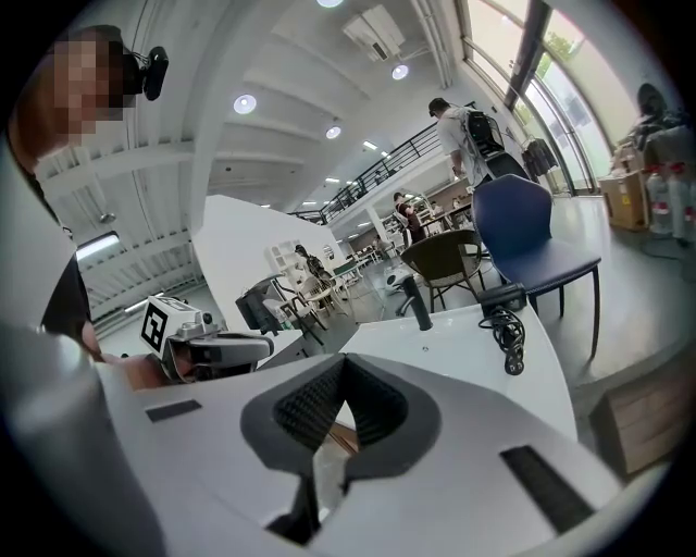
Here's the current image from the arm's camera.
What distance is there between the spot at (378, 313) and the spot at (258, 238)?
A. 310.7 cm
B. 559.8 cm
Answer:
A. 310.7 cm
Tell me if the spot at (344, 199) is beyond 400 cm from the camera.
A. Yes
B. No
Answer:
A. Yes
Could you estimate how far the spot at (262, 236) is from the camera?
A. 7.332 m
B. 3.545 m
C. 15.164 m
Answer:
B. 3.545 m
